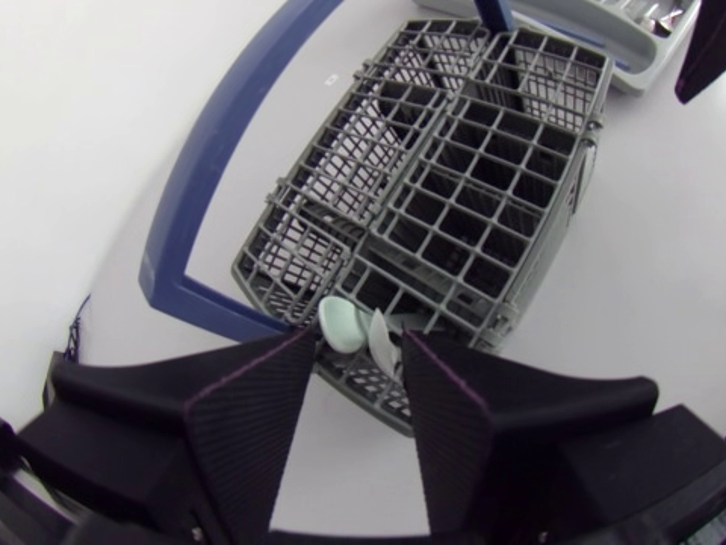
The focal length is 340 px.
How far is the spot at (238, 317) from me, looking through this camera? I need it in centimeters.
approximately 11.7 centimeters
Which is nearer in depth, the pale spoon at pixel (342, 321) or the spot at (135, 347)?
the pale spoon at pixel (342, 321)
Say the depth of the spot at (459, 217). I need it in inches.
approximately 5.7 inches
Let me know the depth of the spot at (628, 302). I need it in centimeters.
approximately 19.0 centimeters
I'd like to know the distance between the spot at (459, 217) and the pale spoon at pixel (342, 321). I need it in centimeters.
approximately 6.7 centimeters
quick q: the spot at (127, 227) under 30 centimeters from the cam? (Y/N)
N
